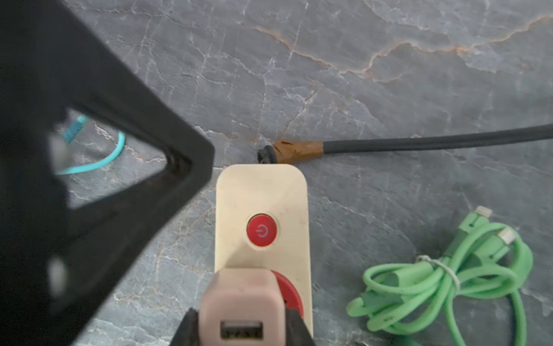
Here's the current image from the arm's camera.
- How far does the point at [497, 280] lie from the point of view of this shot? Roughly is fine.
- 14cm
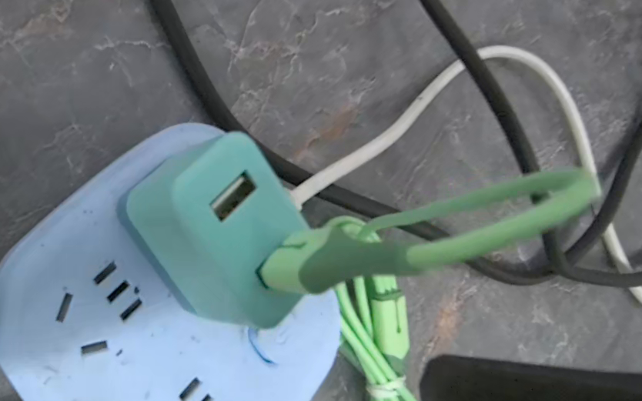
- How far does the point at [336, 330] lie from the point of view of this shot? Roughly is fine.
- 19cm
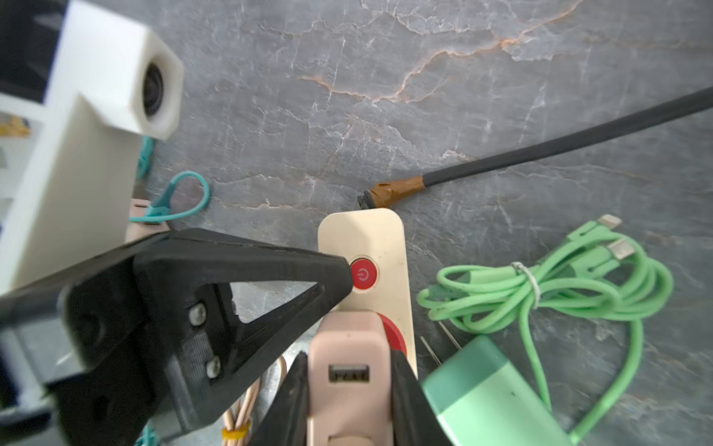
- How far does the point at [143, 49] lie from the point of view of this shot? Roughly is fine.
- 8cm
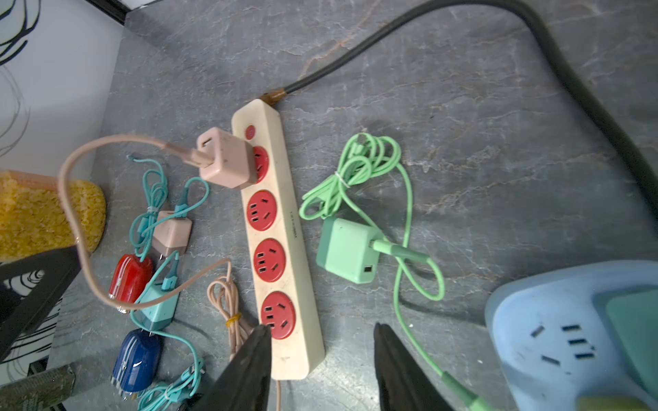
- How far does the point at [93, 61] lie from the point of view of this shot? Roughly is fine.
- 49cm
